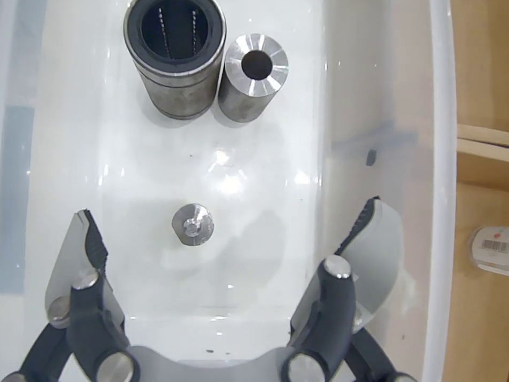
(1) Can you estimate how wide the small steel stud at (x=193, y=225) actually is? Answer in mm. No need to be exact. Reply in plain English.
Solution: Somewhere near 23 millimeters.
(2) Of the smaller steel bushing at (x=254, y=77) and the large black-bored bearing sleeve at (x=177, y=71), which has the smaller depth? Reply in plain English.
Solution: The large black-bored bearing sleeve is nearer.
(3) I'd like the distance from the camera to the small steel stud at (x=193, y=225). Answer in mm. No need to be exact. Reply in plain English.
Solution: Somewhere near 145 millimeters.
(4) Find the depth of the bin at (x=434, y=87). Answer in mm. No need to be exact. Reply in plain English.
Solution: Roughly 109 millimeters from the viewpoint.
